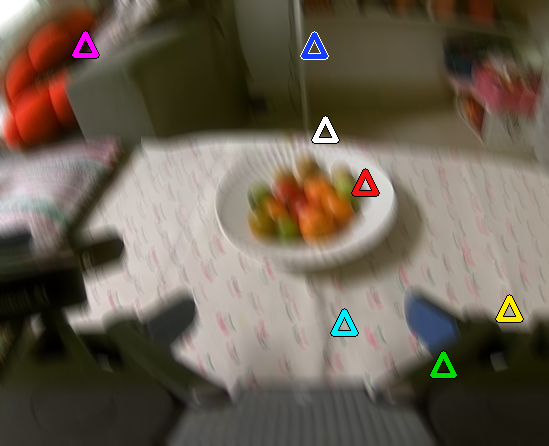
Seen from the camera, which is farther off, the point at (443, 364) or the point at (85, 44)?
The point at (85, 44)
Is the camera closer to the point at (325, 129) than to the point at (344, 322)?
No
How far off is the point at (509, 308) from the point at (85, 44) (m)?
1.052m
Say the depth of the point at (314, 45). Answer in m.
1.209m
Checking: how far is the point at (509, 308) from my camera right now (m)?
0.269m
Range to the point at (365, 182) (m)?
0.398m
